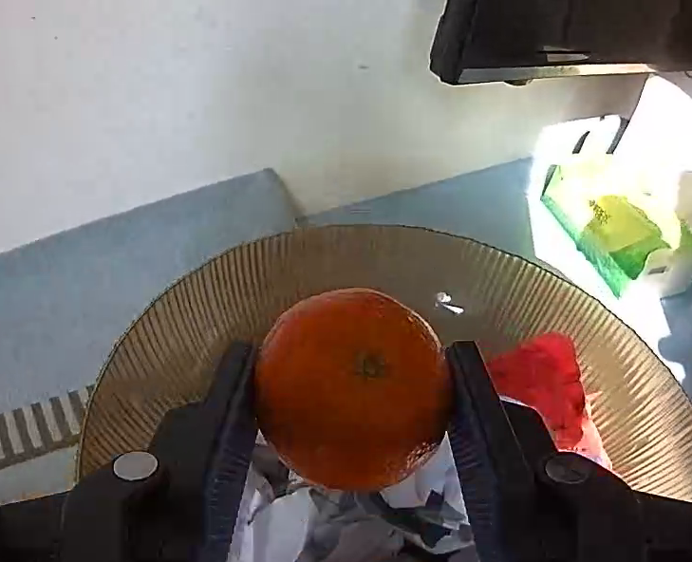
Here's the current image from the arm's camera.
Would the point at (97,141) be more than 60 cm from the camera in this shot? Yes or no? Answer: No.
